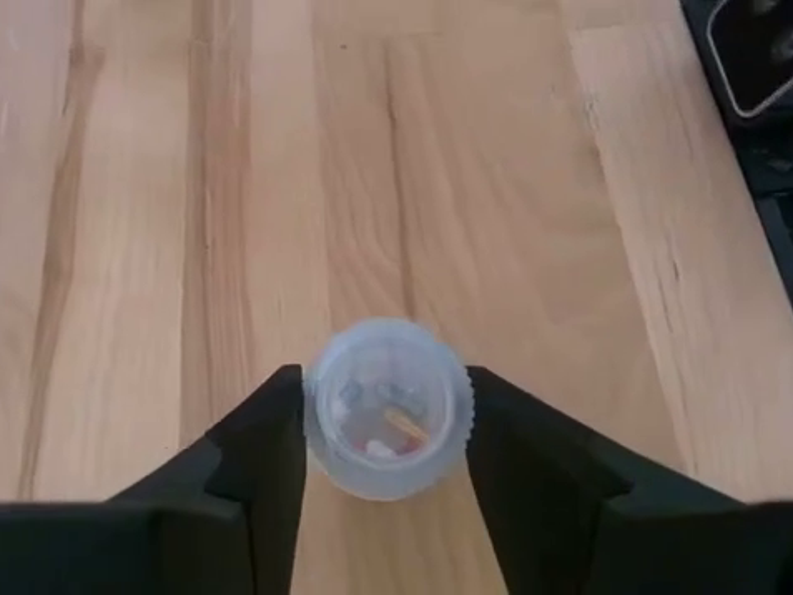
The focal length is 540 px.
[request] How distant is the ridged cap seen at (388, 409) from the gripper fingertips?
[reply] 14 mm.
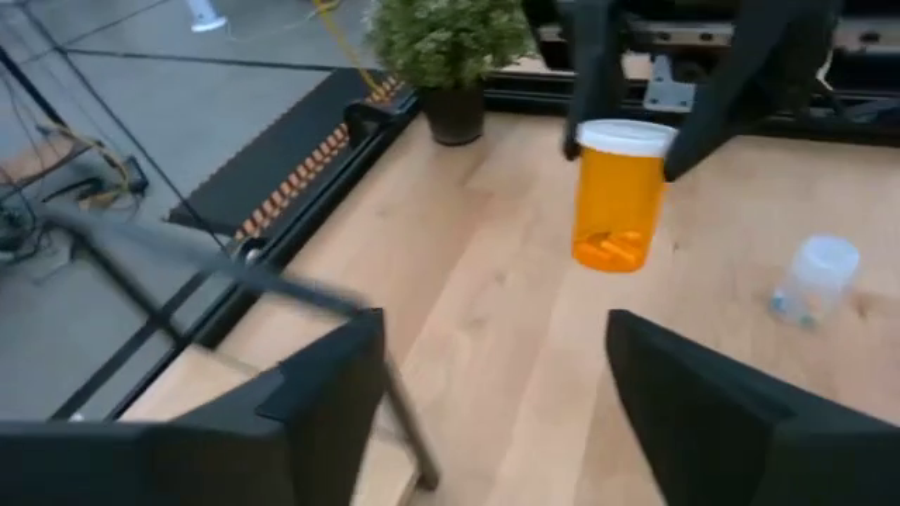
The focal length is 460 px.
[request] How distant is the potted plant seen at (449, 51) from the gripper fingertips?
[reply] 376 mm.
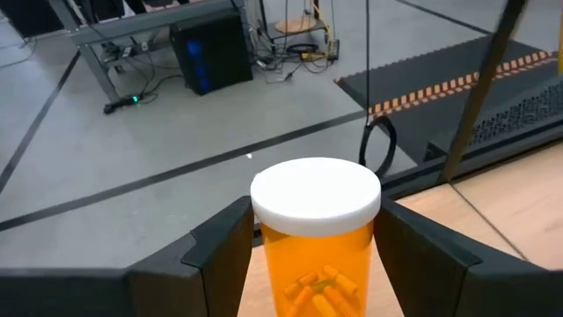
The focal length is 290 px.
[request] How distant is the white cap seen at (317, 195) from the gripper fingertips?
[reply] 19 mm.
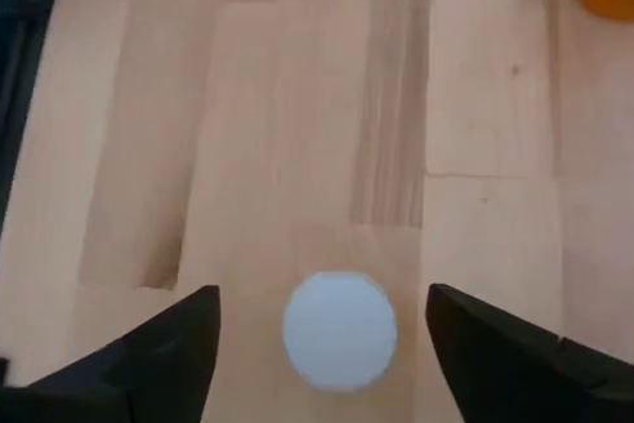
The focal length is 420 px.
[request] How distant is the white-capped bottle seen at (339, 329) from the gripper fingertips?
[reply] 17 mm.
